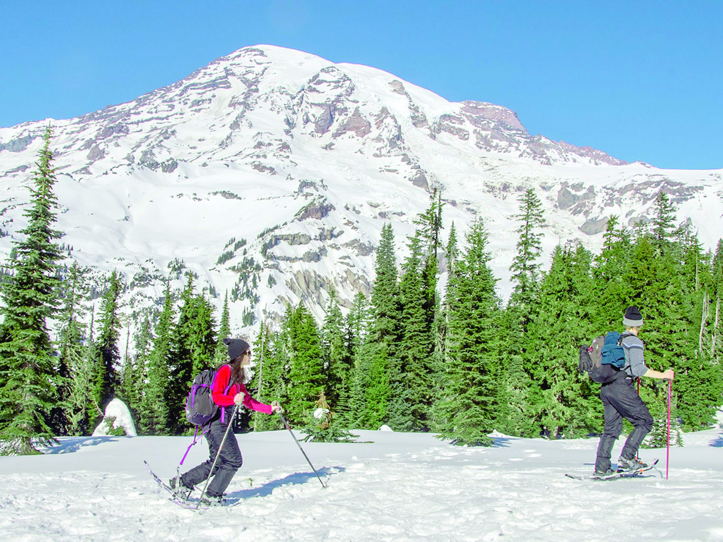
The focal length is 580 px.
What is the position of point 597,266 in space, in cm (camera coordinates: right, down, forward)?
(1675, -34, 4129)

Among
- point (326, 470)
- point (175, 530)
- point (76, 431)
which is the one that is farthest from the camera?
point (76, 431)

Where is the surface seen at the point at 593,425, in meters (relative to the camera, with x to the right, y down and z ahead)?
(11.25, 7.50, 28.26)

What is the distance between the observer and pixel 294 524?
7030 mm

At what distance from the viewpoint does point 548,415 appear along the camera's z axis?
93.1ft

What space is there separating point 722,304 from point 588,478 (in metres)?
67.0

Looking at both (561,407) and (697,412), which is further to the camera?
(697,412)

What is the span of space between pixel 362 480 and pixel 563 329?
70.0ft

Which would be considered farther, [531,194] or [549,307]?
[531,194]

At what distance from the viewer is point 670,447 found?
1627 centimetres

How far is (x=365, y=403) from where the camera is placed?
36.9 meters

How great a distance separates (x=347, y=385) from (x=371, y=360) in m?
6.38

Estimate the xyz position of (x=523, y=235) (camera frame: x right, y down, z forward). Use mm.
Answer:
(10695, -2354, 38247)

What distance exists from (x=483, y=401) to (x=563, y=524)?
42.7 feet

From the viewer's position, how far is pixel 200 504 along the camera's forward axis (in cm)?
770

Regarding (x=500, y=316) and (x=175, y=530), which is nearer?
(x=175, y=530)

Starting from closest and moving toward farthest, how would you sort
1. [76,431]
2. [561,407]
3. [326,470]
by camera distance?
1. [326,470]
2. [561,407]
3. [76,431]

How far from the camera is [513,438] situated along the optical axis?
22121 mm

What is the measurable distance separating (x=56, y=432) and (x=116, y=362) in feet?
46.2

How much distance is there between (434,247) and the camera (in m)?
41.3

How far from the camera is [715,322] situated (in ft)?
189

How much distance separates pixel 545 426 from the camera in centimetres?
3076

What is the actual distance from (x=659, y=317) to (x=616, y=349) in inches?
940
